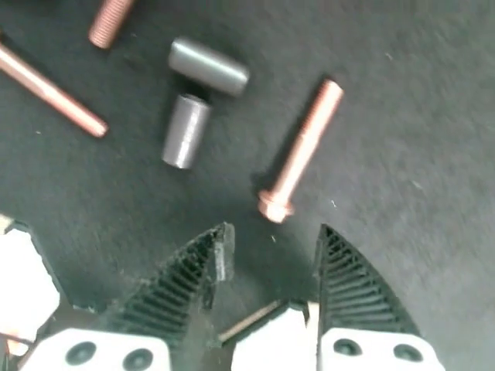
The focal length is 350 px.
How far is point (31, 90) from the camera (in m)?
0.17
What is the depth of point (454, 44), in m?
0.16
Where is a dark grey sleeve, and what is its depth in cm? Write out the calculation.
Pixel: (186, 131)
Edge pixels: (173, 165), (196, 97)
Apparent size = sqrt((196 - 173)**2 + (165 - 97)**2) = 72 px
Real size ~ 3.6 cm
Distance from the camera = focal length * real size / apparent size = 350 * 3.6 / 72 = 17.5 cm
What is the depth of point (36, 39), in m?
0.17
